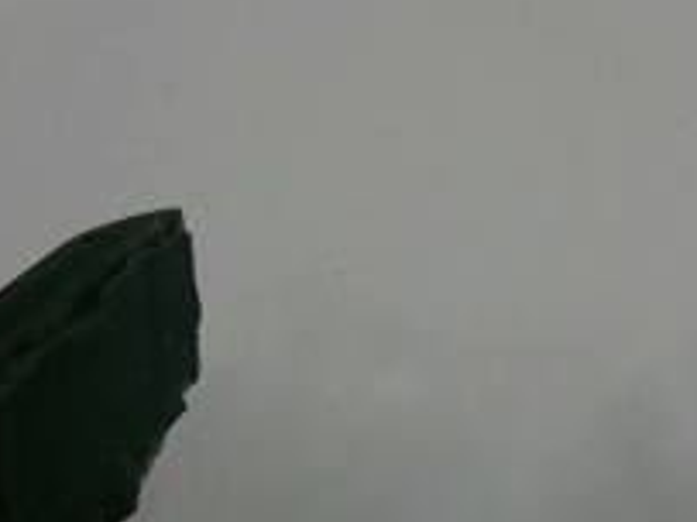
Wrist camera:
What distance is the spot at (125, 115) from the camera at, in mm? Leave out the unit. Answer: 237
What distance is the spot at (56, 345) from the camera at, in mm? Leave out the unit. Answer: 70
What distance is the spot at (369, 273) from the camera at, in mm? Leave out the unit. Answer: 196
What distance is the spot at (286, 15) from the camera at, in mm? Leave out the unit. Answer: 286
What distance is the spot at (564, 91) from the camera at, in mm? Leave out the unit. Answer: 262
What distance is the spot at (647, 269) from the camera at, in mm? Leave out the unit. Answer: 201
